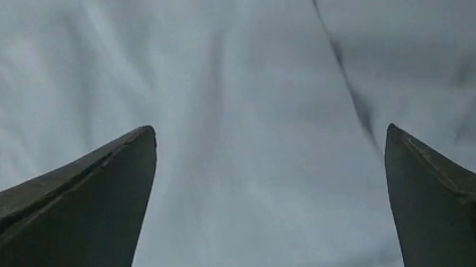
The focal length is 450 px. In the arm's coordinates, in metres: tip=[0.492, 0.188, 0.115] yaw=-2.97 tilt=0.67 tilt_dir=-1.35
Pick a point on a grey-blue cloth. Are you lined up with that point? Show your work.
Grey-blue cloth: at (268, 58)
Where the gripper would land, going straight down: (284, 81)
Error right in the image: about -0.008 m
Error up in the image: about 0.013 m
Image right, in the arm's axes = (cos(yaw), sin(yaw)) = (cos(-2.97), sin(-2.97)) = (-0.985, -0.171)
Image up, in the arm's axes = (-sin(yaw), cos(yaw)) = (0.171, -0.985)
Move = error right * image right + error up * image up = -0.008 * (-0.985, -0.171) + 0.013 * (0.171, -0.985) = (0.010, -0.011) m
New position = tip + move = (0.492, 0.188) + (0.010, -0.011) = (0.502, 0.177) m
Distance to move = sqrt(0.010^2 + (-0.011)^2) = 0.015 m
Lined up (within 0.02 m)? 0.015 < 0.02, so yes
